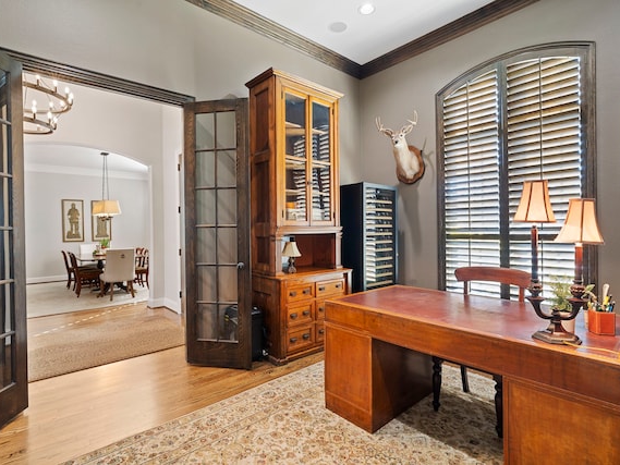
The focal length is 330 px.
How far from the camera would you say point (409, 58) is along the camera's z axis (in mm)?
4000

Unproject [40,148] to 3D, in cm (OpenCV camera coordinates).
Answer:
(-549, -171, 663)

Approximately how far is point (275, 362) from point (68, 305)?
448cm

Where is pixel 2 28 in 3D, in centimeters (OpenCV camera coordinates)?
(-205, -136, 216)

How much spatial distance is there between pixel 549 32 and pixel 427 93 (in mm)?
1150

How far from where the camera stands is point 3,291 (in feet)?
6.99

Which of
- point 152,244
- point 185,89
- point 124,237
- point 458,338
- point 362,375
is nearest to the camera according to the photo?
point 458,338

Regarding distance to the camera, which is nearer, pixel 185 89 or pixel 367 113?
pixel 185 89

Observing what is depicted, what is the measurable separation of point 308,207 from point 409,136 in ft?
5.30

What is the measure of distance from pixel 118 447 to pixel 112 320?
3091mm

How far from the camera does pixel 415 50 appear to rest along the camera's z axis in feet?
12.9

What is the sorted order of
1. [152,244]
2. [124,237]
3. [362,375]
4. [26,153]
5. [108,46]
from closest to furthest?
1. [362,375]
2. [108,46]
3. [152,244]
4. [26,153]
5. [124,237]

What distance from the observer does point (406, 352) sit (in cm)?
228

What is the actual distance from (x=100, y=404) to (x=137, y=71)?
8.59ft

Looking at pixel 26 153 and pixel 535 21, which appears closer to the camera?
pixel 535 21

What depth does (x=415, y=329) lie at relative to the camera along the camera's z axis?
1816 mm

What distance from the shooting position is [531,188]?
1731 mm

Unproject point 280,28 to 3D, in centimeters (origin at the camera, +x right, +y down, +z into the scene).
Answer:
(-32, -219, 359)

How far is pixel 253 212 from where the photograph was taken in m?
3.35

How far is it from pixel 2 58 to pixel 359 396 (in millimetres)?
3118

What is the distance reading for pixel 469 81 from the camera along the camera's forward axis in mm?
3537

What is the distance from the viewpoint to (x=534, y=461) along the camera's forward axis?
1465mm

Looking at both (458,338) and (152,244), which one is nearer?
(458,338)
